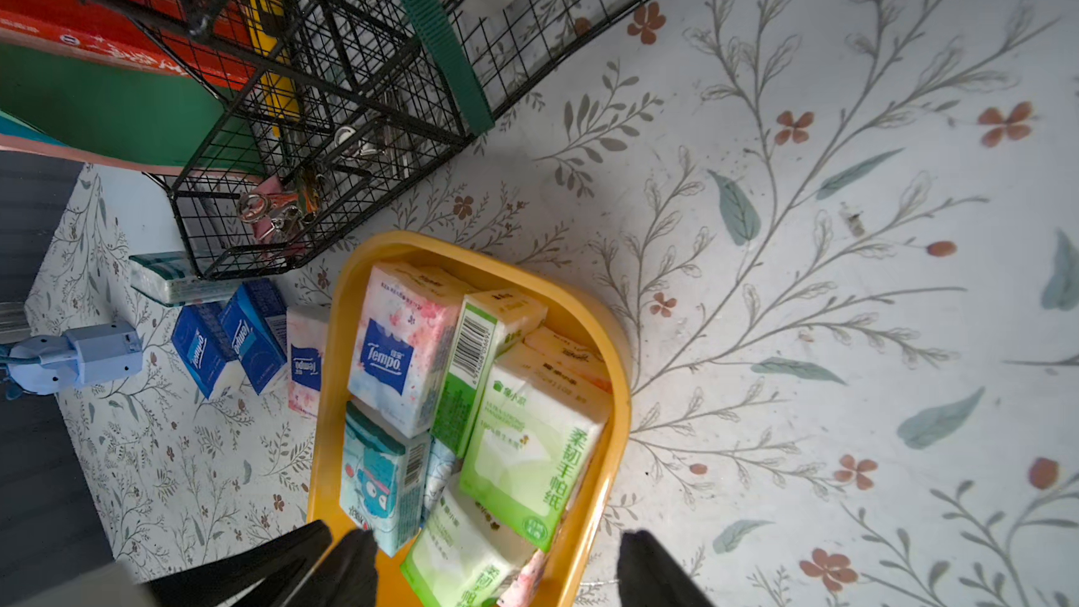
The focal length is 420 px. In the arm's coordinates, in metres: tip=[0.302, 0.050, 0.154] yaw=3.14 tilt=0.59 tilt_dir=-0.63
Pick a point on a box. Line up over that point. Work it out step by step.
Box: pixel (256, 313)
Spot straight below the gripper: (611, 415)
Offset right in the picture ~ -0.296 m
Offset up in the picture ~ 0.017 m
Picture right, in the arm's axes = (cos(yaw), sin(yaw)) = (cos(3.14), sin(3.14)) = (-1.000, 0.002)
Picture up, in the arm's axes = (-sin(yaw), cos(yaw)) = (-0.002, -1.000)
Move = offset right * picture right + offset up * picture up = -0.296 * (-1.000, 0.002) + 0.017 * (-0.002, -1.000) = (0.296, -0.018) m
Goal = tip + move = (0.302, 0.050) + (0.296, -0.018) = (0.598, 0.032) m
Length of the move = sqrt(0.296**2 + (-0.018)**2) = 0.297 m
Lined up before moving (within 0.02 m)? 0.297 >= 0.02, so no
